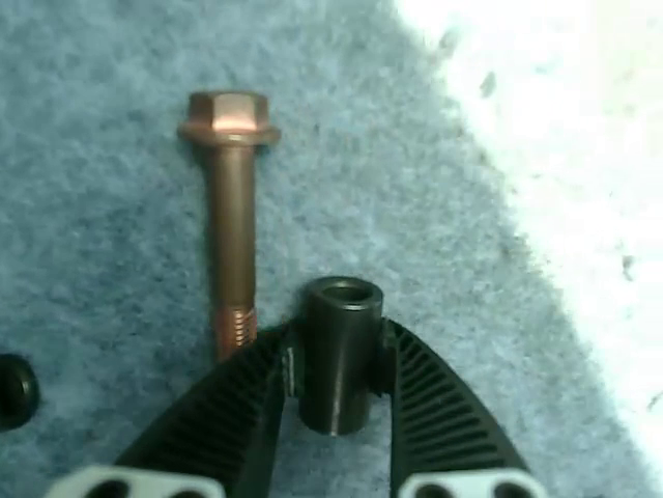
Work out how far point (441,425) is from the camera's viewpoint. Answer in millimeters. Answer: Around 89 mm.
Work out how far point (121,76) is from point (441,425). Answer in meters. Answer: roughly 0.097 m
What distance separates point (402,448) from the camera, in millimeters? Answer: 84 mm, roughly.
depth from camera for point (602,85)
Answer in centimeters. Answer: Roughly 10.4 cm.
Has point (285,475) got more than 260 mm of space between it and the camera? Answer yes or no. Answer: no
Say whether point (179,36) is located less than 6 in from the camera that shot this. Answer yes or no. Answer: yes
